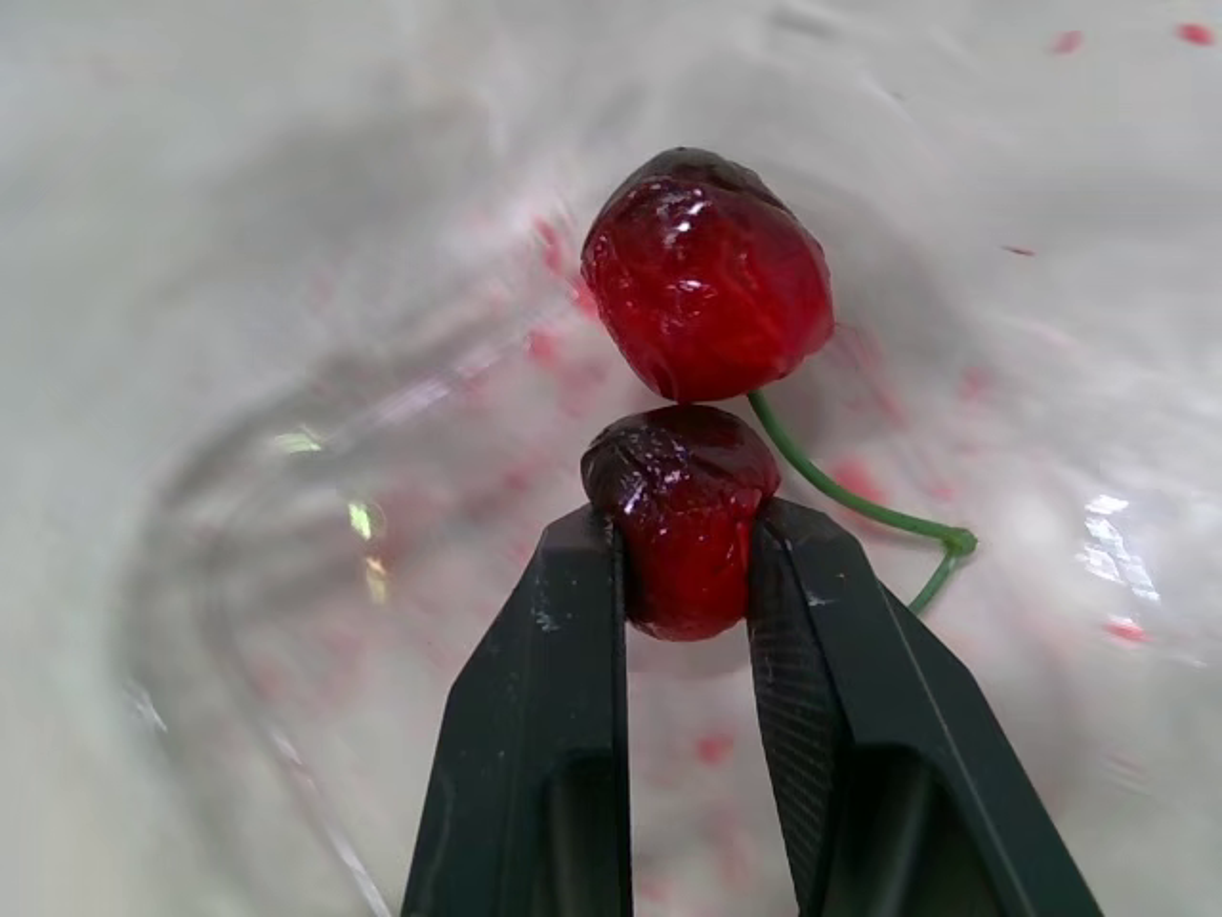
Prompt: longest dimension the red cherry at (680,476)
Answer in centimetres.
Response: 2.9 centimetres.

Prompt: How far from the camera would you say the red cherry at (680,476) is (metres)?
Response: 0.087 metres.

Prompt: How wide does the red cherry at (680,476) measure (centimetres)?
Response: 2.0 centimetres.

